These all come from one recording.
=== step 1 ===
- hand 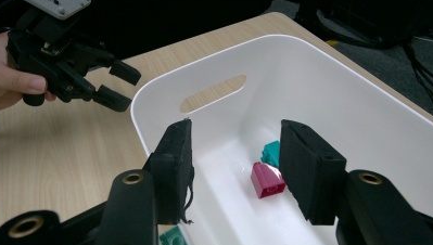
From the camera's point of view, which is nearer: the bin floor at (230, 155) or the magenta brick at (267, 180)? the magenta brick
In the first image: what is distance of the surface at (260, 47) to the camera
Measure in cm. approx. 24.1 cm
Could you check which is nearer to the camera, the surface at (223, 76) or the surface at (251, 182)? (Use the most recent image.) the surface at (223, 76)
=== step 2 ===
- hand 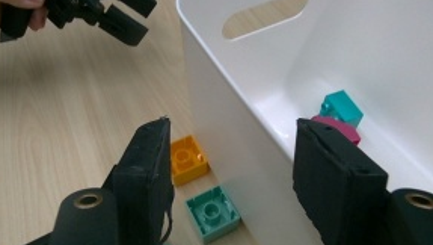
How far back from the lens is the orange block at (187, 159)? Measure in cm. approx. 27.5 cm
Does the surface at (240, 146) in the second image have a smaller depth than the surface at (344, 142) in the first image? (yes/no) yes
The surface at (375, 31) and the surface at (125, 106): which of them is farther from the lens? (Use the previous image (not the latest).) the surface at (375, 31)
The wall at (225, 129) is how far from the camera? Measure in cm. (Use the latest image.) approx. 19.4 cm
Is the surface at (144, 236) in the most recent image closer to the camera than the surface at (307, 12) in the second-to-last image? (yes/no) yes
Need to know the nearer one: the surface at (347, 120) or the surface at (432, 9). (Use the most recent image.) the surface at (432, 9)
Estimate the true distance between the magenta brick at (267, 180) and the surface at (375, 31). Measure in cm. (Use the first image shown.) approx. 156.2 cm
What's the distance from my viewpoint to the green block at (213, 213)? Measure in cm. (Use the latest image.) approx. 25.6 cm
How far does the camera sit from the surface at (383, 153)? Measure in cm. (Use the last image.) approx. 29.7 cm
